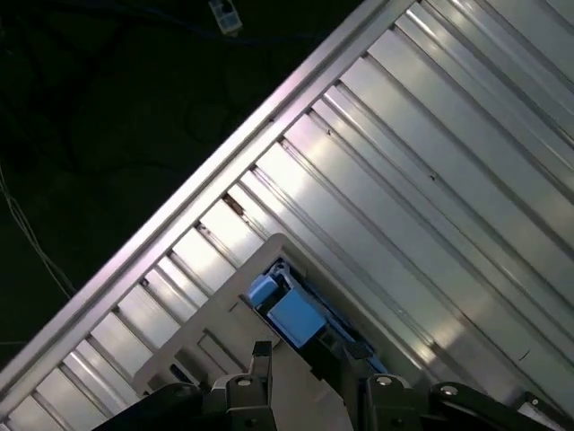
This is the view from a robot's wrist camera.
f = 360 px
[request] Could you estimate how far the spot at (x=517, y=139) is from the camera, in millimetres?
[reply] 349 mm
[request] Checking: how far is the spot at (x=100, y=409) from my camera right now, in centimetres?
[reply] 35.7 cm
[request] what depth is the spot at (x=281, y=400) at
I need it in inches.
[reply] 13.4 in
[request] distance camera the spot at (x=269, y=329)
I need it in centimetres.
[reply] 33.4 cm
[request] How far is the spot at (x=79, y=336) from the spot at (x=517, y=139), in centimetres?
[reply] 48.2 cm
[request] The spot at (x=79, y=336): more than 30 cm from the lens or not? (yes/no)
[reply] Yes
